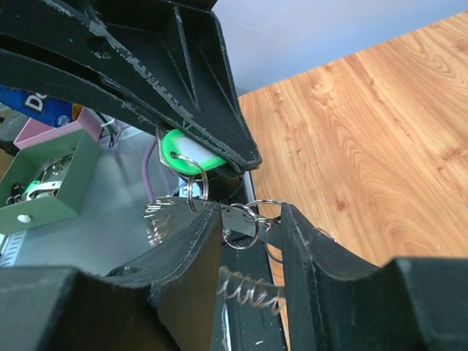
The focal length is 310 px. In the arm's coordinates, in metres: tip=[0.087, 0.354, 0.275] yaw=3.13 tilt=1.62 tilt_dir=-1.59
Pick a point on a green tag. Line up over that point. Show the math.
Green tag: at (178, 144)
Where the gripper would land: (320, 349)
Error right in the image ~ -0.014 m
Error up in the image ~ 0.012 m
Image right, in the arm's axes = (cos(yaw), sin(yaw)) = (cos(3.13), sin(3.13)) = (-1.000, 0.012)
Image up, in the arm's axes = (-sin(yaw), cos(yaw)) = (-0.012, -1.000)
Move = error right * image right + error up * image up = -0.014 * (-1.000, 0.012) + 0.012 * (-0.012, -1.000) = (0.014, -0.012) m
Target = tip + move = (0.087, 0.354) + (0.014, -0.012) = (0.101, 0.342) m
Distance to move = sqrt(0.014**2 + (-0.012)**2) = 0.018 m
Lined up before moving (within 0.02 m)? 0.018 < 0.02, so yes
